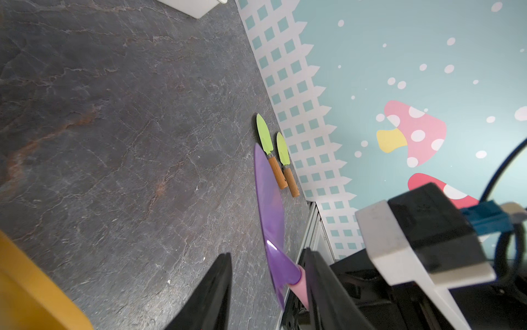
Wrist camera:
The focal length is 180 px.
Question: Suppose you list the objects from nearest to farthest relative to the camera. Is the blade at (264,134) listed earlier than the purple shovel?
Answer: No

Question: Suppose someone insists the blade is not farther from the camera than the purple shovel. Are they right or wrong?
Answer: Wrong

